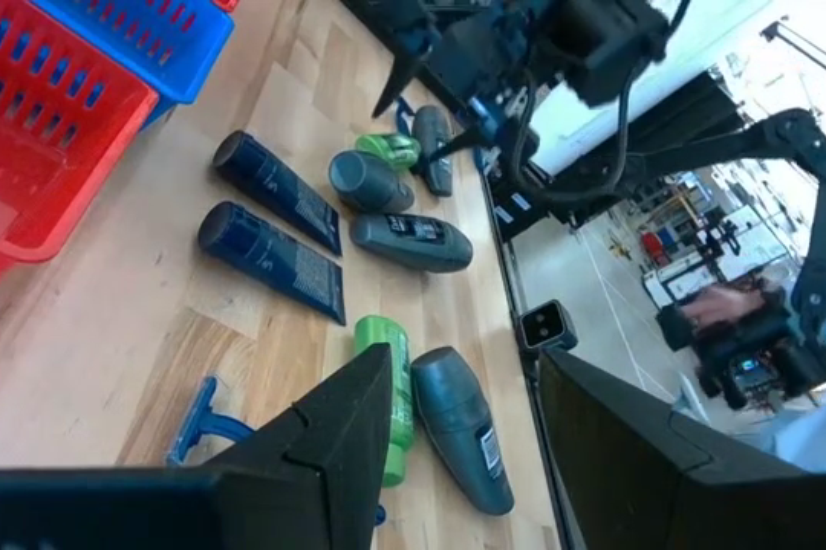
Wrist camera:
[request] Estimate depth: the red basket at (39,109). Use m. A rough figure will do. Use a full sentence.
[reply] In camera coordinates, the red basket at (39,109) has a depth of 0.21 meters.
[request] So how long's the dark blue tube at (239,237), in m? A rough figure will do. Use a full sentence.
[reply] The object referred to as the dark blue tube at (239,237) is roughly 0.08 meters long.
[request] Who is nearer to the camera, the dark blue tube at (239,237) or the green Pert tube at (378,329)? Use a full sentence.
[reply] Between the green Pert tube at (378,329) and the dark blue tube at (239,237), the nearer to the camera turns out to be the dark blue tube.
